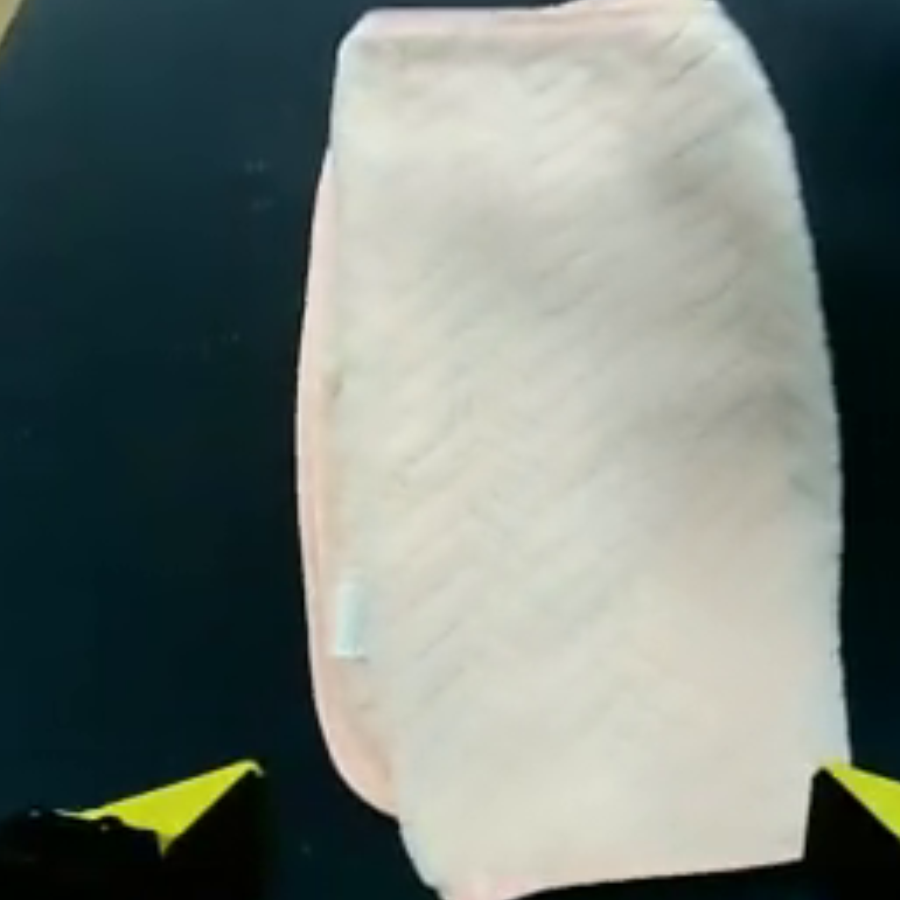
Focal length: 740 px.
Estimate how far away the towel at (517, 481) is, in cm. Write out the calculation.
Physical size ≈ 19.9 cm
Edge pixels: (300, 499), (837, 456)
Apparent size = √((837 - 300)² + (499 - 456)²) = 539 px
Distance from the camera = focal length × physical size / apparent size = 740 × 19.9 / 539 = 27.3 cm
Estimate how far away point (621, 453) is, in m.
0.251
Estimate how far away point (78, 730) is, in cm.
26.0
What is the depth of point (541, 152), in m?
0.256
